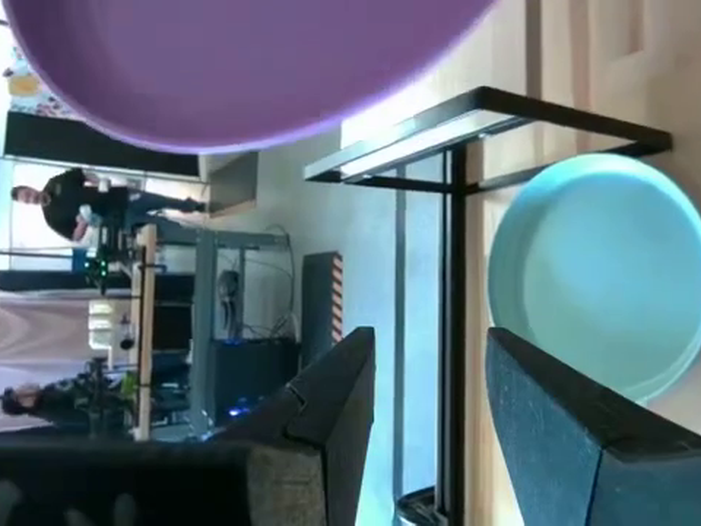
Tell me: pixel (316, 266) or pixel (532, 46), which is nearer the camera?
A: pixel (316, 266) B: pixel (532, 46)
B
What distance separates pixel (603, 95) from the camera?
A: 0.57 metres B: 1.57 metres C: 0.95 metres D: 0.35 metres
D
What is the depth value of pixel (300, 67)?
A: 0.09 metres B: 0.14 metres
B
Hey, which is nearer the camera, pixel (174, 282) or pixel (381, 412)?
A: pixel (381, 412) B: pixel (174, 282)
A
